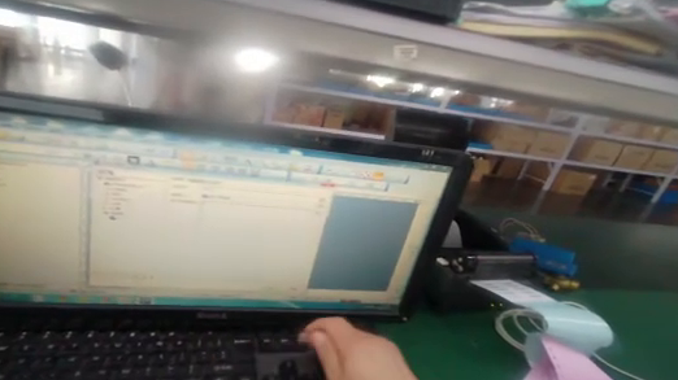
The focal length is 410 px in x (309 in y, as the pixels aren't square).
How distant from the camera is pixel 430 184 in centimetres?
41.5

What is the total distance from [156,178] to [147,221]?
56mm

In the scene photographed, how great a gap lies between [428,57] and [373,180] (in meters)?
0.151

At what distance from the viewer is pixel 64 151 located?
33.1 centimetres

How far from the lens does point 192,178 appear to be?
14.29 inches

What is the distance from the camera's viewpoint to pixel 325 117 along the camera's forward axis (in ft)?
14.246

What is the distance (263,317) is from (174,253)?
166 mm

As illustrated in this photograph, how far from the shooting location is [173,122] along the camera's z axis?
0.345m

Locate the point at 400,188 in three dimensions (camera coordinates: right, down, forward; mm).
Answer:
(61, -2, 411)

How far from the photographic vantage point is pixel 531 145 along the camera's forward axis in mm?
5275

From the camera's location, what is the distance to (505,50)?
36.3 cm

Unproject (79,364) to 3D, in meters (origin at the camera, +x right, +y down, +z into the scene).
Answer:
(-0.238, 0.213, 0.368)

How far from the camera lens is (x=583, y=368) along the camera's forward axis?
519 millimetres

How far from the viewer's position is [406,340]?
564 millimetres

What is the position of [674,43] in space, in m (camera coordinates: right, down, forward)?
(0.275, -0.159, 0.344)

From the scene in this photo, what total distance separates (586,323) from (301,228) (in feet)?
1.266
